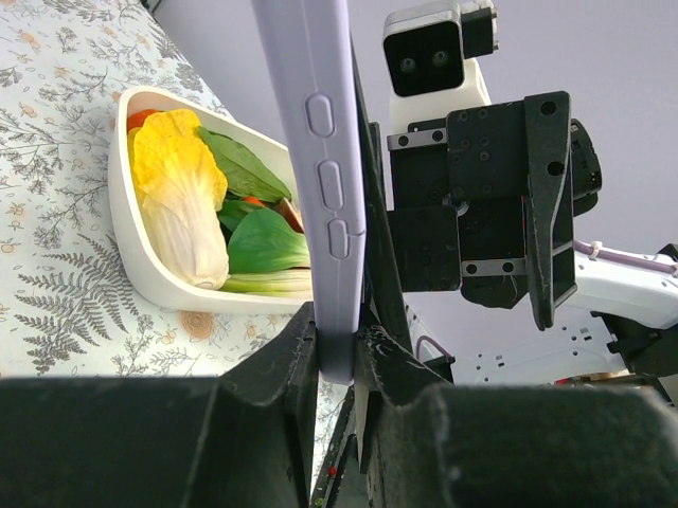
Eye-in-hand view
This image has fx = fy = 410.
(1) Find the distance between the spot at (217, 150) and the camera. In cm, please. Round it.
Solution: 51 centimetres
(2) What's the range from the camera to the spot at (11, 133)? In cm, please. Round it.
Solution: 41 centimetres
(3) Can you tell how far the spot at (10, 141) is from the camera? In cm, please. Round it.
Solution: 40 centimetres
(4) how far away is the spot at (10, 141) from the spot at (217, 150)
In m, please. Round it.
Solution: 0.20 metres
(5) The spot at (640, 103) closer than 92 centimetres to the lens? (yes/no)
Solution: Yes
